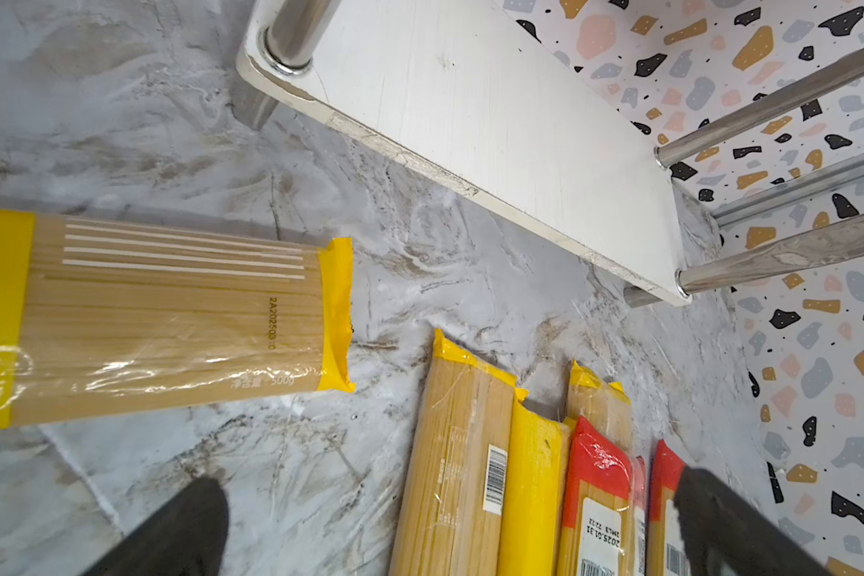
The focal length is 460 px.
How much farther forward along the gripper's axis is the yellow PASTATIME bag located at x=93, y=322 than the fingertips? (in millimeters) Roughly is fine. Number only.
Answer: 103
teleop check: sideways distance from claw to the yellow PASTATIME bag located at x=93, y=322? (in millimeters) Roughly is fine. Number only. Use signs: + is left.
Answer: 154
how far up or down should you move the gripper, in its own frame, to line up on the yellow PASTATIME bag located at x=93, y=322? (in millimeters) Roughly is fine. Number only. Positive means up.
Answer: -30
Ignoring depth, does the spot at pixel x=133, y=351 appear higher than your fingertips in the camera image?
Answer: yes
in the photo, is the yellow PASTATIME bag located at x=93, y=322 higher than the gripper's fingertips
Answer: yes
